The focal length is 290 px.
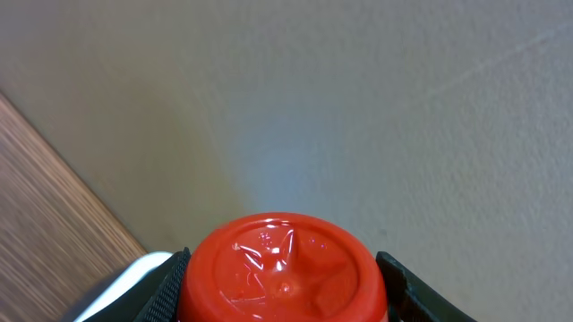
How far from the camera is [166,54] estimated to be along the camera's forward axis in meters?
0.187

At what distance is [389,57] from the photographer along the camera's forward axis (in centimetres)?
15.9

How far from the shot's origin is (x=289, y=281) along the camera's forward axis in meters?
0.085

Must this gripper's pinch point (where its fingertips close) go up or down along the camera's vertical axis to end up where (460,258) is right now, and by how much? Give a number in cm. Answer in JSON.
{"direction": "down", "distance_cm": 3.4}

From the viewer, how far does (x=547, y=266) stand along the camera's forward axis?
0.617ft

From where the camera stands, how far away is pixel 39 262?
0.206 m

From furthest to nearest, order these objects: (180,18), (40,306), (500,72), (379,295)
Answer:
(40,306), (180,18), (500,72), (379,295)

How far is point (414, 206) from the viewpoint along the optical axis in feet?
0.631

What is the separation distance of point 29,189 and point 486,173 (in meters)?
0.320

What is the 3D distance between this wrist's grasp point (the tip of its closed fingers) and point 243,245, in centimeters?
1.5

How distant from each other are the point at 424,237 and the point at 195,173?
0.564 feet

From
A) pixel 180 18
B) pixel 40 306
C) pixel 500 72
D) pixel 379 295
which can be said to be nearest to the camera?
pixel 379 295

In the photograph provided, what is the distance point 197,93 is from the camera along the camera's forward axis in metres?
0.194

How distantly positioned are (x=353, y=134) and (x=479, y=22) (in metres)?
0.085

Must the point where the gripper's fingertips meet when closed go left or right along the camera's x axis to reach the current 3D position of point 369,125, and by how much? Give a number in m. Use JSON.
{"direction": "right", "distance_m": 0.053}

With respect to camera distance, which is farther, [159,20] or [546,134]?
[159,20]

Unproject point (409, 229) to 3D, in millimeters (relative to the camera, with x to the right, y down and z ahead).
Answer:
(87, 48, 201)

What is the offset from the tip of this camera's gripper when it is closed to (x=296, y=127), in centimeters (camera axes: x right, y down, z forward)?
(0.9, -5.6, 9.4)

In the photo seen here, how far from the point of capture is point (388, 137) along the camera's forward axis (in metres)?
0.178

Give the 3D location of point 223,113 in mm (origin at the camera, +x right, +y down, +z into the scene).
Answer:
(-41, -32, 196)

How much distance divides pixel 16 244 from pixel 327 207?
21.8cm

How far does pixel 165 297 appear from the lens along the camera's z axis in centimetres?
7.5

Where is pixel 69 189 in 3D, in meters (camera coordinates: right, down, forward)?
(-0.181, 0.025, 0.243)

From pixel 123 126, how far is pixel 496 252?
0.279 m

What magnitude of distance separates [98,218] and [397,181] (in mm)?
247

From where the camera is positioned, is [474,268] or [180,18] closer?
[180,18]
